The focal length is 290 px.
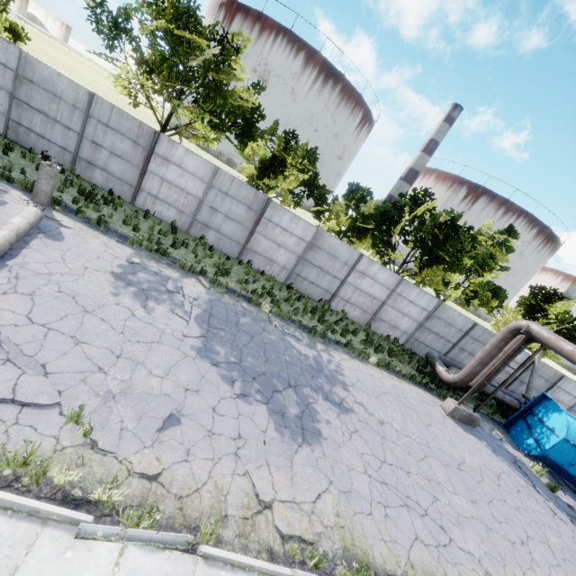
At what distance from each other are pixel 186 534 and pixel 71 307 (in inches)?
212

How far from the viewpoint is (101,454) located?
4523mm

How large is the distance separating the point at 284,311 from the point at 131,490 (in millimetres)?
8679

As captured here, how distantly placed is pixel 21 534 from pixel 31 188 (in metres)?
10.9

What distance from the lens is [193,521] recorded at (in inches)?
174

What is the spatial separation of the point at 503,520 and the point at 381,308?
1032 cm

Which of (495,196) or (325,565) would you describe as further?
(495,196)

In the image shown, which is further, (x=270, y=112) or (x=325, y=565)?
(x=270, y=112)

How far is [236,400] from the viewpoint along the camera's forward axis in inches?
276

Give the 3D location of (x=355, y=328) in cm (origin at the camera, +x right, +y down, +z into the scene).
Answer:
(360, 217, 1526)

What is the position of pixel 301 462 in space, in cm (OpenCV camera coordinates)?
(29, 387, 640)

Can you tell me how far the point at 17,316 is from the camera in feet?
19.0

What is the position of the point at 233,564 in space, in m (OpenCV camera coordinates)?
(-0.80, 4.07, 4.24)

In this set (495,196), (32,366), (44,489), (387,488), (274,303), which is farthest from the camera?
(495,196)

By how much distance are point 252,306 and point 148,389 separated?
6.22 m

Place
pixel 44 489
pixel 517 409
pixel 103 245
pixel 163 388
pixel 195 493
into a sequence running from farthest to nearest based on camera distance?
pixel 517 409 → pixel 103 245 → pixel 163 388 → pixel 195 493 → pixel 44 489

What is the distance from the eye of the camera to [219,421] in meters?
6.22

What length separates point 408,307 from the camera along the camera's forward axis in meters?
17.3

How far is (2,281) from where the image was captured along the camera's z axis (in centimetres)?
631

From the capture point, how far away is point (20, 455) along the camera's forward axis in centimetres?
400

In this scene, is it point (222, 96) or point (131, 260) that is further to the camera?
point (222, 96)

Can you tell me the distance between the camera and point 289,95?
65875 mm

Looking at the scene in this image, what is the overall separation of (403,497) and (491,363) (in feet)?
29.8
